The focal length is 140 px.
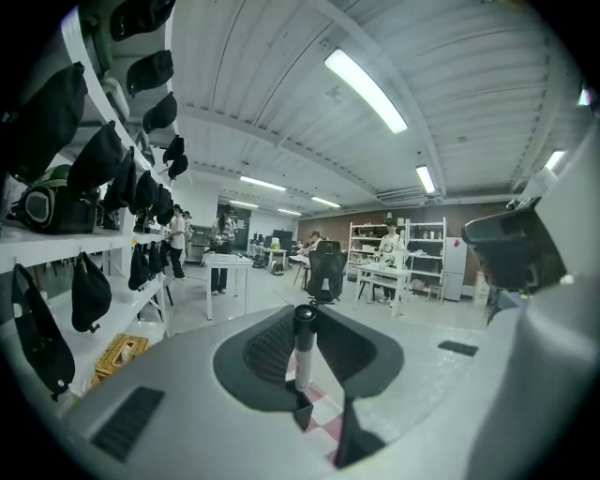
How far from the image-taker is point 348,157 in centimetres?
254.9

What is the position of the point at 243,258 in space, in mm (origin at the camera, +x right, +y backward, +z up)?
(-892, -2073, -333)

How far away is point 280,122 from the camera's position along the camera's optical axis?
182.2cm

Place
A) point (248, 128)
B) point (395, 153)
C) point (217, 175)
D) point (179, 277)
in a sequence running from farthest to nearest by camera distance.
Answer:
point (217, 175) > point (179, 277) > point (395, 153) > point (248, 128)

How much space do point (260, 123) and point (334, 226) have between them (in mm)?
4308

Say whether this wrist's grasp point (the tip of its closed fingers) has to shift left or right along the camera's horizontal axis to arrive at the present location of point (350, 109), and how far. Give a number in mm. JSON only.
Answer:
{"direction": "right", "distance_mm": 634}

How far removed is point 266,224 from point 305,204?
1.639m

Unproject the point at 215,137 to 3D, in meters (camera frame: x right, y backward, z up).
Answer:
(-1.608, -2.080, 1.862)

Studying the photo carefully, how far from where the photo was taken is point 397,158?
88.29 inches

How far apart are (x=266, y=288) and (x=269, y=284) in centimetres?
27.1

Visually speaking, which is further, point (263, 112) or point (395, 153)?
point (395, 153)

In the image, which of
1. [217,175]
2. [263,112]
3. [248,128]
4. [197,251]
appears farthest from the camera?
[197,251]

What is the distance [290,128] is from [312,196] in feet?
9.837

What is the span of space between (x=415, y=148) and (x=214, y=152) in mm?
3991

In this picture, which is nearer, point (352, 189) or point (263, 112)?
point (263, 112)

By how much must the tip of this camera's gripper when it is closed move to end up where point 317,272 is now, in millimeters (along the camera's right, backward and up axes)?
(205, -1716, -418)

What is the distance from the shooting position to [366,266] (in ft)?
7.242

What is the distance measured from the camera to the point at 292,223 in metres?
5.845

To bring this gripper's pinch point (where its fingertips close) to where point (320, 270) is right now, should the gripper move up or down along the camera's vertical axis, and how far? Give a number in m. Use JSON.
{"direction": "down", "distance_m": 0.390}

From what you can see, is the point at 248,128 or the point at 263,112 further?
the point at 248,128

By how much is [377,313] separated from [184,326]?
2.724 metres

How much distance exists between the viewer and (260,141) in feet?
6.651

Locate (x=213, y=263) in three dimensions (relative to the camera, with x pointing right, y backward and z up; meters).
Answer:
(-1.041, -1.503, -0.323)

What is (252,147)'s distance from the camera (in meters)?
2.465

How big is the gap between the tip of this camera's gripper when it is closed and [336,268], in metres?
1.780

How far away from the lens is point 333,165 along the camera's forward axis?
285.0 centimetres

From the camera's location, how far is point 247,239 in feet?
16.645
